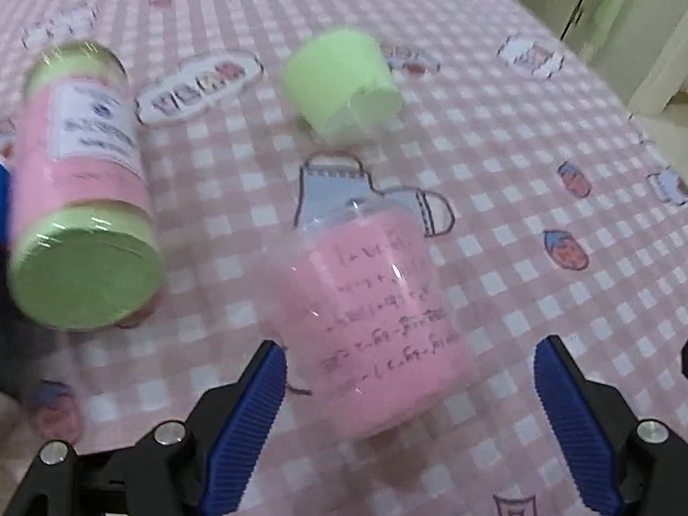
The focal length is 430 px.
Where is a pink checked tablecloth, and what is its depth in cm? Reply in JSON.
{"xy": [474, 157], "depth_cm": 27.2}
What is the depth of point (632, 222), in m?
0.276
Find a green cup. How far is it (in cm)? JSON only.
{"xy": [341, 83], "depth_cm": 20.8}
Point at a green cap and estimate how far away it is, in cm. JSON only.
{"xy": [86, 269], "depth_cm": 12.3}
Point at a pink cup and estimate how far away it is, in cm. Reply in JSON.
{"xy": [373, 319], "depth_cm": 13.5}
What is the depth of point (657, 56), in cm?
173.5
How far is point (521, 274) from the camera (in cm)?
22.6
